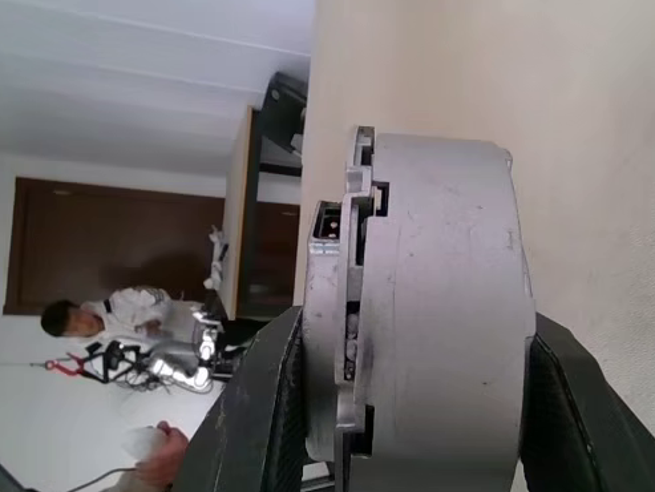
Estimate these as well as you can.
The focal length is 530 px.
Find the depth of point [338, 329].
8.3 cm.
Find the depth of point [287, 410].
7.1 cm.
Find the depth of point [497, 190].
9.1 cm.
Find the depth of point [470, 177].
9.3 cm.
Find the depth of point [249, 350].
8.3 cm.
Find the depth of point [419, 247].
8.3 cm.
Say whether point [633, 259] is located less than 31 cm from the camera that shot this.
Yep.
